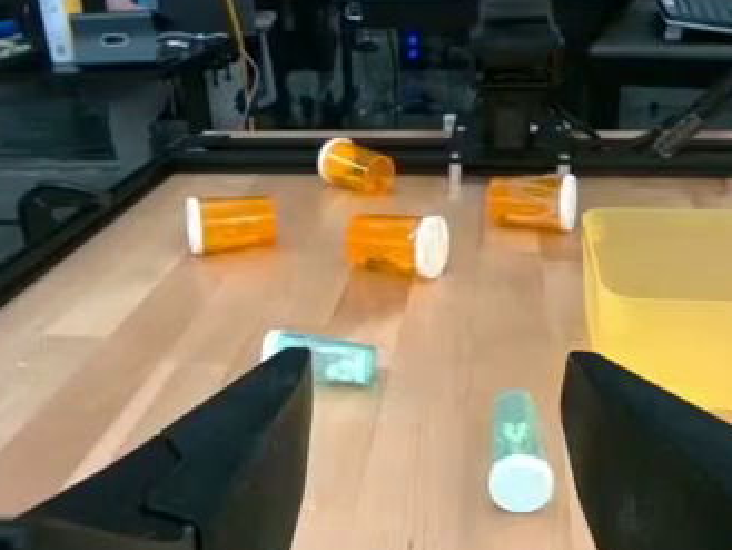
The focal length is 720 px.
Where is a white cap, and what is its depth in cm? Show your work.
Position in the image: (519, 475)
Edges: (488, 483), (552, 483)
Size in the image = 552 - 488 = 64 px
True size ≈ 2.8 cm
Depth = focal length * true size / size in the image = 720 * 2.8 / 64 = 31.5 cm
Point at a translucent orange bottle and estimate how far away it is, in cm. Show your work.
Position in the image: (357, 168)
Edges: (319, 154), (393, 179)
Size in the image = sqrt((393 - 319)^2 + (179 - 154)^2) = 78 px
True size ≈ 7.9 cm
Depth = focal length * true size / size in the image = 720 * 7.9 / 78 = 72.9 cm
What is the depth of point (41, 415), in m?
0.405
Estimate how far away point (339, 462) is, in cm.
35.9
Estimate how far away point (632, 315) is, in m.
0.362
